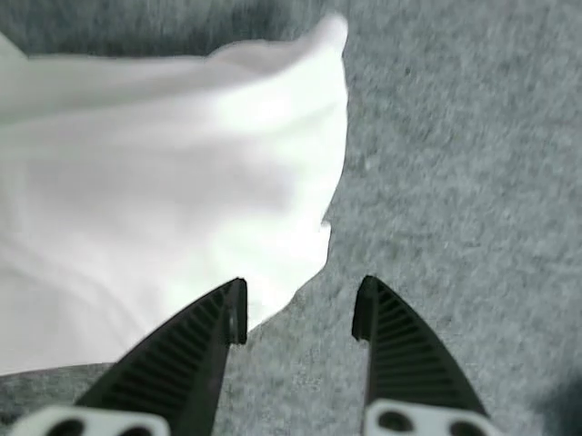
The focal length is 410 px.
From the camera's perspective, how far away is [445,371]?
88 millimetres

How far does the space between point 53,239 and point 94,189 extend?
0.034 meters

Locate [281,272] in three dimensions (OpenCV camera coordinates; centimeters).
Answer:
(-0.9, 2.9, 21.9)

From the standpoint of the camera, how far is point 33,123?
0.208 meters

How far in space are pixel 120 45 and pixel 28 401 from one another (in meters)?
0.196

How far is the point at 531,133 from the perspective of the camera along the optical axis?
215 mm

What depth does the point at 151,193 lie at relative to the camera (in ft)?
0.700

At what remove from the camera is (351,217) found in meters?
0.217

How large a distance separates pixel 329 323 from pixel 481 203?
0.103 m

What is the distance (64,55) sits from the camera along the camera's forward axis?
0.682 feet

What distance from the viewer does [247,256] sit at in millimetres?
218

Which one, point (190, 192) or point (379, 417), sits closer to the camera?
point (379, 417)

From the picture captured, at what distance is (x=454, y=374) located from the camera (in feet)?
0.285

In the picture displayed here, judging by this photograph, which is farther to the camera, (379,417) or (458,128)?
(458,128)

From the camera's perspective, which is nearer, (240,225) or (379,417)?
(379,417)

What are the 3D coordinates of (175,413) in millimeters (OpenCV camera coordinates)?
(-23, 38, 79)

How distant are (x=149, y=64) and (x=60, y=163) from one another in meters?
0.068

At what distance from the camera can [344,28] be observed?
211 millimetres

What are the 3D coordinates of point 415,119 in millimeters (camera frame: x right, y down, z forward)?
(61, -51, 214)

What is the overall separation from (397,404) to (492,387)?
184 mm

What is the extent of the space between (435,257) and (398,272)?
0.069 ft
